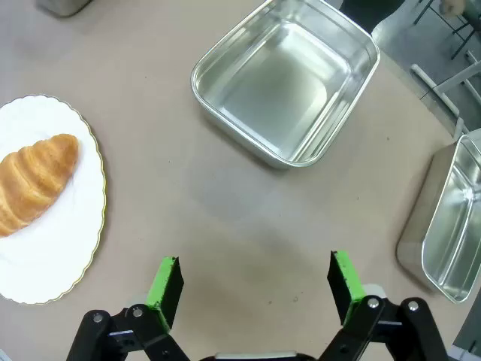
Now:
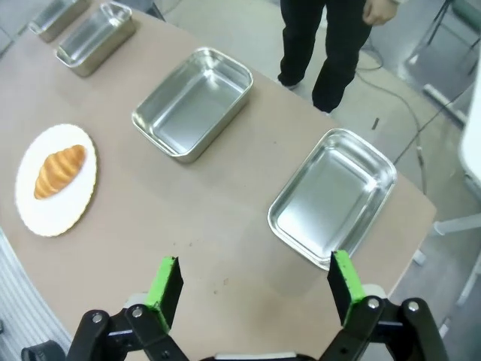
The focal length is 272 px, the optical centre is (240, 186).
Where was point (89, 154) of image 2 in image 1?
[85, 152]
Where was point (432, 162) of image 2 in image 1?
hidden
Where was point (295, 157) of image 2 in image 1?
[412, 161]
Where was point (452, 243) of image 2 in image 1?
hidden
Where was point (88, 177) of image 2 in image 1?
[88, 196]
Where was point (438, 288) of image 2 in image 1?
hidden
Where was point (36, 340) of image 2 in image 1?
out of view
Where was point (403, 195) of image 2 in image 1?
out of view
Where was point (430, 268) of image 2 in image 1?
hidden
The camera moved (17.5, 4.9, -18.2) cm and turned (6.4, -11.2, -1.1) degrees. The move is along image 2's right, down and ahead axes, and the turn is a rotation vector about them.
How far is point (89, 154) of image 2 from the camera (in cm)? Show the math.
In image 1: (85, 152)
Lens distortion: too large to triangulate
Depth ≈ 43.7 cm
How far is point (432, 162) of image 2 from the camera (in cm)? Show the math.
In image 1: hidden, so can't triangulate
Depth ≈ 130.2 cm
